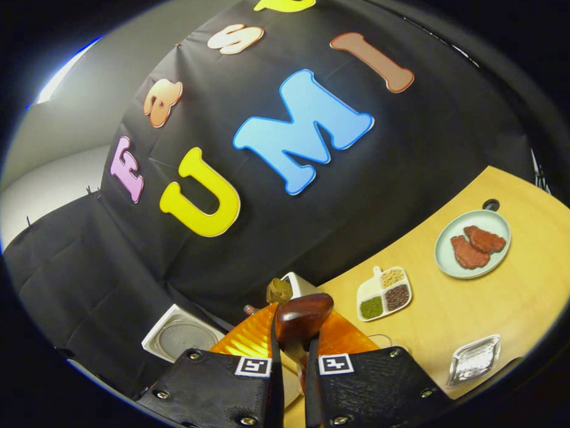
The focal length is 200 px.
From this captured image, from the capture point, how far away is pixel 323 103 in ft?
1.514

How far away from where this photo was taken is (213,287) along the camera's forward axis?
2.495 feet

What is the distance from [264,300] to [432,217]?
0.721 m

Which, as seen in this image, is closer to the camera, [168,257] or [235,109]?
[235,109]

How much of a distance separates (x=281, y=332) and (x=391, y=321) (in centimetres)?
39.2

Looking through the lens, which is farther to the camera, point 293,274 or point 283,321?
point 293,274

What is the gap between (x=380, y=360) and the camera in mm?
54

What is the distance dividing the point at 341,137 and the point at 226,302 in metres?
0.850

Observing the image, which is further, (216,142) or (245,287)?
(245,287)

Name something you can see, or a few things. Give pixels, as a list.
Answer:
- small wire-mesh basket (474,360)

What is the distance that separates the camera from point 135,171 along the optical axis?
68.4cm

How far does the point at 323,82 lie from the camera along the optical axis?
436 mm

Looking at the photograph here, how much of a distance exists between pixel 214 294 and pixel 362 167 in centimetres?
80.3

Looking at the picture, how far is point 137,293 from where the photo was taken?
725mm

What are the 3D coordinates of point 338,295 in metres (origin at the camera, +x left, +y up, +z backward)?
(-0.166, -0.286, -0.552)

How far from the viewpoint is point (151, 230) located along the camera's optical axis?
2.474 ft

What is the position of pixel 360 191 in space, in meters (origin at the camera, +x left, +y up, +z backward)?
(-0.214, 0.075, -0.532)

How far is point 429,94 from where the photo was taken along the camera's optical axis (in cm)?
36.4
